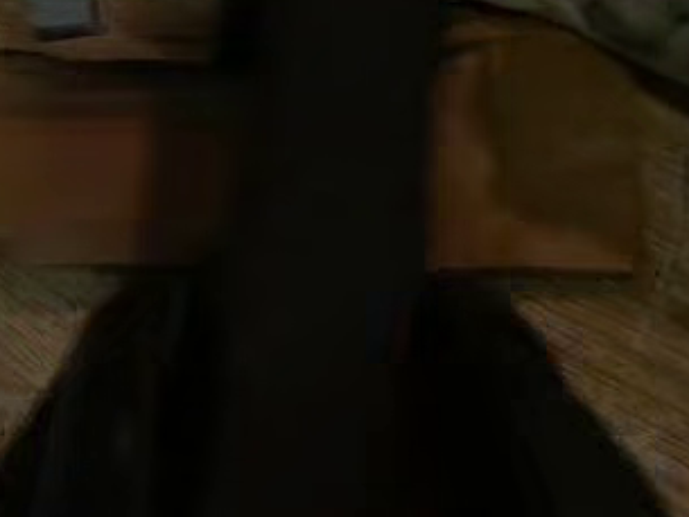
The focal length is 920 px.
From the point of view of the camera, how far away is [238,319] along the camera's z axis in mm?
88

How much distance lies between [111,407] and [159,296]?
2.6 cm

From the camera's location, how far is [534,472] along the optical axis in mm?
77

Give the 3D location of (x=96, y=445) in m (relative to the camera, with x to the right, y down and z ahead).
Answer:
(-0.020, 0.015, 0.074)

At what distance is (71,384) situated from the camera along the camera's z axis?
82mm

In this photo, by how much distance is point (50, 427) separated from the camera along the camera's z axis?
0.08m

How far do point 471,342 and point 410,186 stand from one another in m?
0.02

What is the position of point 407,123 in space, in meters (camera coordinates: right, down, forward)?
(0.006, -0.014, 0.092)

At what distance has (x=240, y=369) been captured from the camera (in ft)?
0.28

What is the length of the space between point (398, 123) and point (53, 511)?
4.8 centimetres

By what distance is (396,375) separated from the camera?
96mm

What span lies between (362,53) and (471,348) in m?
0.03

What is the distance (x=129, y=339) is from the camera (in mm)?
88

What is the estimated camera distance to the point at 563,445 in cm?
7.9

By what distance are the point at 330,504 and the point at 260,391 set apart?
0.01 meters

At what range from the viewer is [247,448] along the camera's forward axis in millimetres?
85

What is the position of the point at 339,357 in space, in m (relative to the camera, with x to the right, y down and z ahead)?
(-0.001, 0.009, 0.090)

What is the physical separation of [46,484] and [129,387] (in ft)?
0.04
